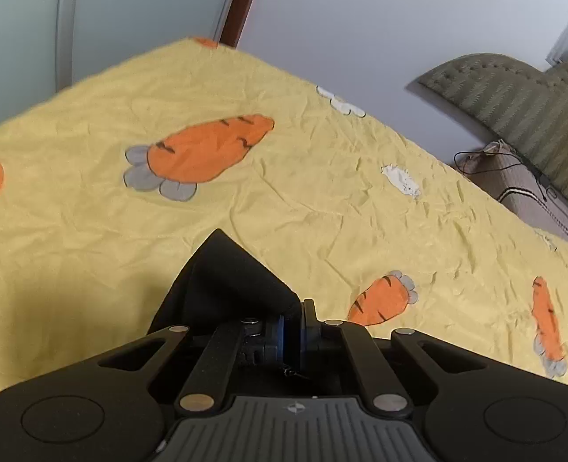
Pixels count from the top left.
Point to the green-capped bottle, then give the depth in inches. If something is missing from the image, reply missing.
missing
